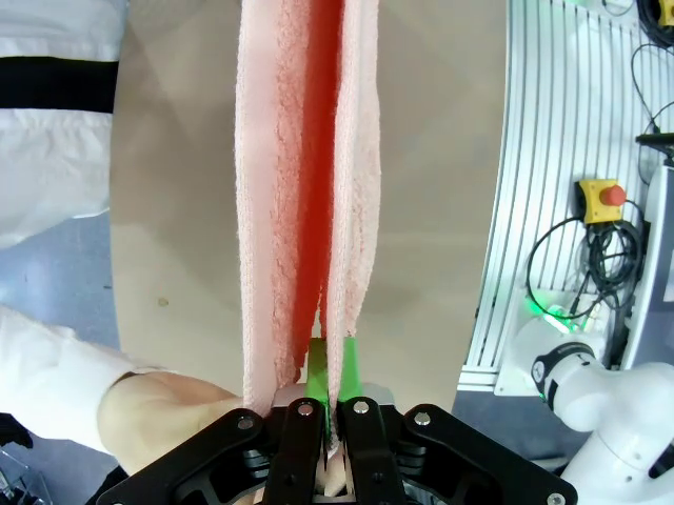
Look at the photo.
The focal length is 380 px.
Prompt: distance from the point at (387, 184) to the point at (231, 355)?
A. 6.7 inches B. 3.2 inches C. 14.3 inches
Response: C

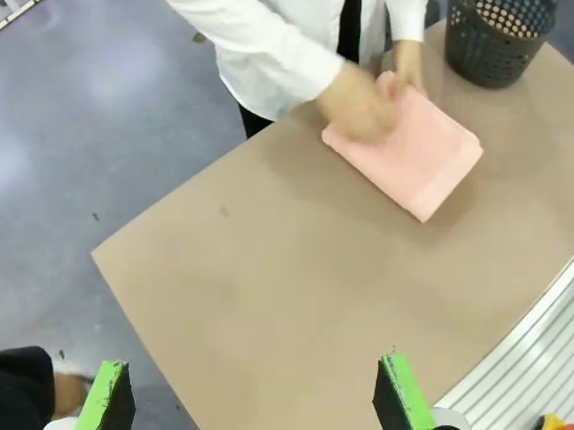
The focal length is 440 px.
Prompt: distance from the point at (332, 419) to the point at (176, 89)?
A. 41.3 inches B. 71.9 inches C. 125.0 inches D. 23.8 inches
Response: B

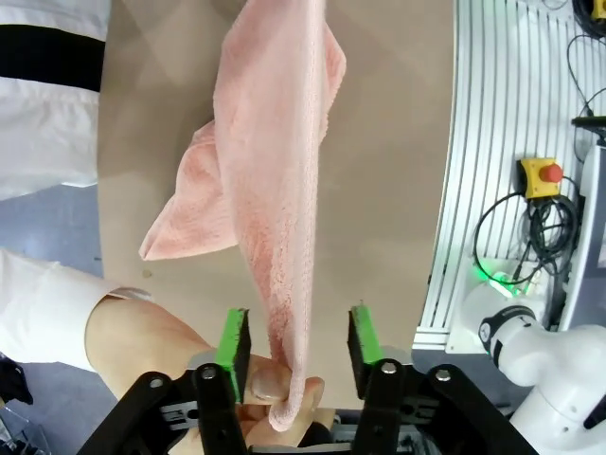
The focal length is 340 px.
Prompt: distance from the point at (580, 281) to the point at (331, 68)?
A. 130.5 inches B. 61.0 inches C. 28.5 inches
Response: C

